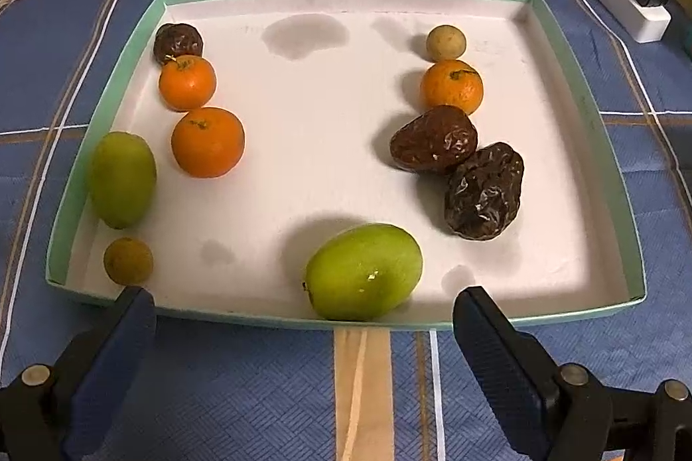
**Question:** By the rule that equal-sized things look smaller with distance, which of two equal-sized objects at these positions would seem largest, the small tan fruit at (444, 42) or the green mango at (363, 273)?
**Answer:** the green mango

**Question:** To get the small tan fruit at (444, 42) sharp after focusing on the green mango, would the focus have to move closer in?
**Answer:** no

